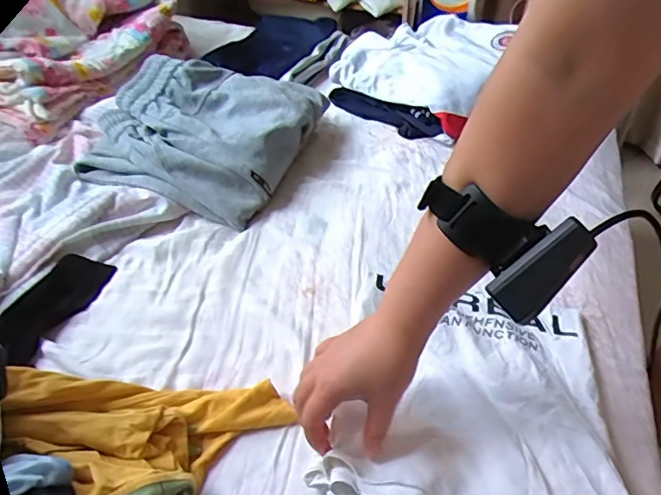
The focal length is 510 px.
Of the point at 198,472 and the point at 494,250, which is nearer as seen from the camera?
the point at 494,250

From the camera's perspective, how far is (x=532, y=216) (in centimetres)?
32.7

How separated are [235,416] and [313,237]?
10.31 inches

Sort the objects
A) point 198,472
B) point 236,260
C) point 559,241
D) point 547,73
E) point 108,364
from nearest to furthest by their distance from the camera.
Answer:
point 547,73 < point 559,241 < point 198,472 < point 108,364 < point 236,260

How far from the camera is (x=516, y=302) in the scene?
318 millimetres

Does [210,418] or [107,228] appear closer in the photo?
[210,418]

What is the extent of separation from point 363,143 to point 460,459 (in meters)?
0.529

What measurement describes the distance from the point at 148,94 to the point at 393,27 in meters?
0.938

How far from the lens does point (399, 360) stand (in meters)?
0.364

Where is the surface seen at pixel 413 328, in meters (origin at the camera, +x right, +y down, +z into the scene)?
(0.059, 0.057, 0.356)

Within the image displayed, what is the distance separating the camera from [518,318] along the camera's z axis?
0.318 meters

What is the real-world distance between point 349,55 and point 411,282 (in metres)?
0.642

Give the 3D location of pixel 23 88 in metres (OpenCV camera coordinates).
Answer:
(-0.471, -0.245, 0.778)

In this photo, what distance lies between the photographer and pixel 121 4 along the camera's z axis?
997 millimetres

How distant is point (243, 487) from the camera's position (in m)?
0.419

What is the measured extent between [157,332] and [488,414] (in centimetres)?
34.1

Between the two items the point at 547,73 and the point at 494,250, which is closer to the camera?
the point at 547,73

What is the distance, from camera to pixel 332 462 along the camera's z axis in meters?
0.394

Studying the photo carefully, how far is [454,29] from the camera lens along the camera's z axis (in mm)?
942

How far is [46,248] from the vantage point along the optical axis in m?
0.597

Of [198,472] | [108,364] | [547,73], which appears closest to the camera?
[547,73]

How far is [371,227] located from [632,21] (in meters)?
0.439

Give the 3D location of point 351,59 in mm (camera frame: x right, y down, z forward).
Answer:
(36, -320, 863)
